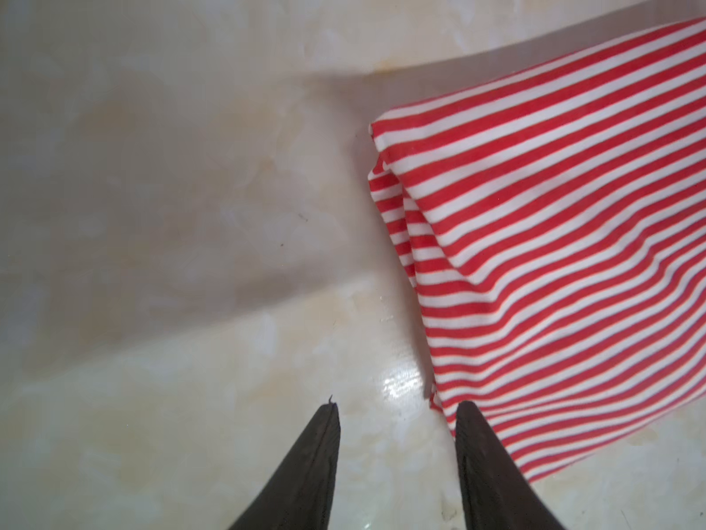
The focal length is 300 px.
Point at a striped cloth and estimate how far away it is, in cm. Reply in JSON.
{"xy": [568, 186], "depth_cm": 13.2}
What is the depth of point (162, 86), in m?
0.11
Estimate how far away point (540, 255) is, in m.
0.14
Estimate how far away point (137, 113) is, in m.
0.11
